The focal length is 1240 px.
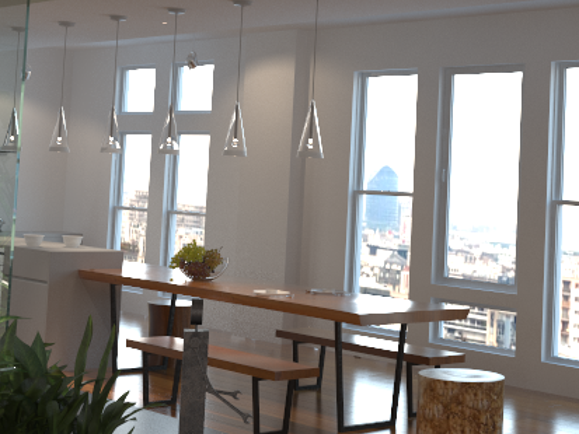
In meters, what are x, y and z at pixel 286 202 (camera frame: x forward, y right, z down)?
(10.74, -0.02, -0.13)

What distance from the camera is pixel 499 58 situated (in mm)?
9098

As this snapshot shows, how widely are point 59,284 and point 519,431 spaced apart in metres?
3.41

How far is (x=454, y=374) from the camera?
6.74m

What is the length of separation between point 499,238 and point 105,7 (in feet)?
10.9

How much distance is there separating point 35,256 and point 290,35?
313cm

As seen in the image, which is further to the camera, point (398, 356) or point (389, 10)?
point (389, 10)

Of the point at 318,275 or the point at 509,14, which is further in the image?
the point at 318,275

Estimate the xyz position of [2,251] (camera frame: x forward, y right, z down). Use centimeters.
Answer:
(517, -117, 13)

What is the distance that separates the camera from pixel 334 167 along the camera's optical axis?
34.3ft

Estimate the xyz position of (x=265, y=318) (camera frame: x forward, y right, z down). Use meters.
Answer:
(10.92, -0.20, 0.87)

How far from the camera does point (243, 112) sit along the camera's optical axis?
11.2 meters

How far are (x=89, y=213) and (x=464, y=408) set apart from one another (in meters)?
7.60

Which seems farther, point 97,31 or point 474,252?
point 97,31

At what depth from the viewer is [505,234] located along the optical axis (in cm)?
915

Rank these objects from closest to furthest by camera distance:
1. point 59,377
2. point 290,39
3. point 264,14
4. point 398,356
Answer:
point 59,377, point 398,356, point 264,14, point 290,39

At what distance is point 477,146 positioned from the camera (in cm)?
936

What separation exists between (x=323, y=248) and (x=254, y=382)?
3.79m

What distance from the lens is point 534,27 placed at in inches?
349

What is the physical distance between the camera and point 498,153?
363 inches

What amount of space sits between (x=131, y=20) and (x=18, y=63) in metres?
4.13

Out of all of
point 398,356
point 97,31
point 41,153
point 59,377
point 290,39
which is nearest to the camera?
point 59,377

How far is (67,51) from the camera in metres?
13.7
